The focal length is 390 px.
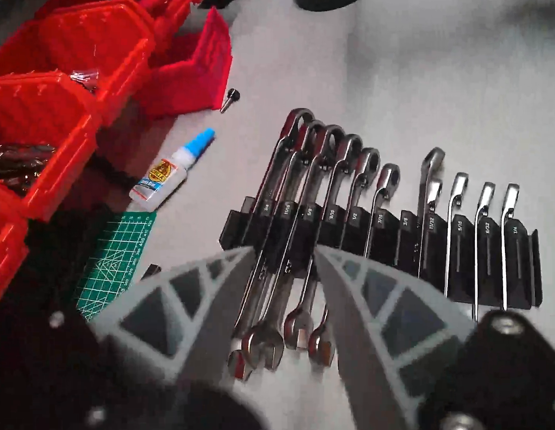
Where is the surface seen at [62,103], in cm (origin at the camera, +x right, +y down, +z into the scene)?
(-17.6, -8.7, 29.2)

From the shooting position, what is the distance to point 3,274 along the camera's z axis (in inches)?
9.96

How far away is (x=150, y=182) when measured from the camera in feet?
1.225

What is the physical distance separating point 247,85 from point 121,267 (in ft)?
0.819

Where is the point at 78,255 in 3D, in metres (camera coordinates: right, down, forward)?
(-0.188, 0.042, 0.359)

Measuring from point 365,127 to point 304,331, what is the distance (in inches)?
7.79

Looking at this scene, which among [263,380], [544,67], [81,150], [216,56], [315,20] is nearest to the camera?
[263,380]

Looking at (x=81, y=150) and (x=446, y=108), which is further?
(x=446, y=108)

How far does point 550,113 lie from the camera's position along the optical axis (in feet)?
1.015

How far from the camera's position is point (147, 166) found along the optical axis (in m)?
0.421

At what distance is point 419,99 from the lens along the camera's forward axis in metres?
0.360

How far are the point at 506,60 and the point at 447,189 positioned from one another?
17.3 centimetres

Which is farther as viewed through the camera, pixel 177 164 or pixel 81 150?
pixel 177 164

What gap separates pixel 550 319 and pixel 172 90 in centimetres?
40.2

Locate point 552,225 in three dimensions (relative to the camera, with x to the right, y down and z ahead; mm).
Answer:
(201, 12, 264)

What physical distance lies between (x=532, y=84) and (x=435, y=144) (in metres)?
0.120

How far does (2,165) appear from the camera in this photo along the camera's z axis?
332 mm

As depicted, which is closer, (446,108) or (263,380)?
(263,380)

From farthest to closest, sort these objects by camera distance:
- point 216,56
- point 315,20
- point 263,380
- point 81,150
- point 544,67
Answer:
1. point 315,20
2. point 216,56
3. point 544,67
4. point 81,150
5. point 263,380

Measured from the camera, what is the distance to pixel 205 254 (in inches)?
13.38

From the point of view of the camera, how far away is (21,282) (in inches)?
14.51

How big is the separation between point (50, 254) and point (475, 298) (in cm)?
37.4

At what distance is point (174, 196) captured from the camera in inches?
15.22
